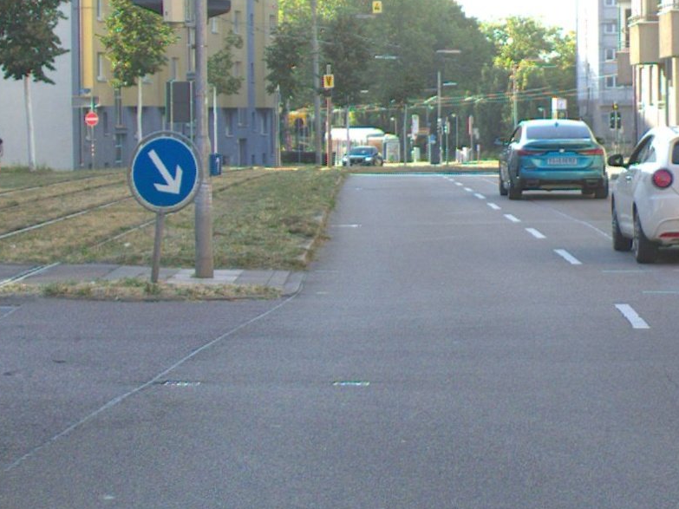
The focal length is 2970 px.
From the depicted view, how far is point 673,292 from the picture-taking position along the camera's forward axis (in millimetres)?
25444

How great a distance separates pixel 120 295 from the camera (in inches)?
940

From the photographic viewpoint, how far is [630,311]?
75.9ft

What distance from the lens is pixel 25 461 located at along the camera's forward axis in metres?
12.9
